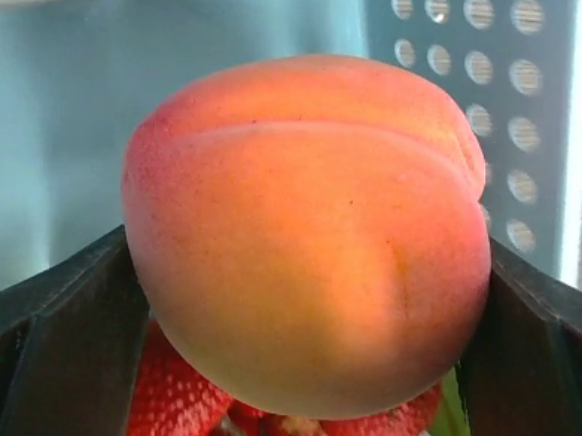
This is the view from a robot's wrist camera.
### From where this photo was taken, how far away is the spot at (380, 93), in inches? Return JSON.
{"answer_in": 4.1}

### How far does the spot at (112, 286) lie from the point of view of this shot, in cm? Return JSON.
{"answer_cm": 11.7}

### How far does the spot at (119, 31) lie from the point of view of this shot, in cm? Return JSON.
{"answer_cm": 15.9}

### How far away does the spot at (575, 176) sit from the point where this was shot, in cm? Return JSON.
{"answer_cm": 13.9}

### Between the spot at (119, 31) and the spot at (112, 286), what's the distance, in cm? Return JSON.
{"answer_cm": 7.9}

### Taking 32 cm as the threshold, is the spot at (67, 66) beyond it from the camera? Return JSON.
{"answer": false}

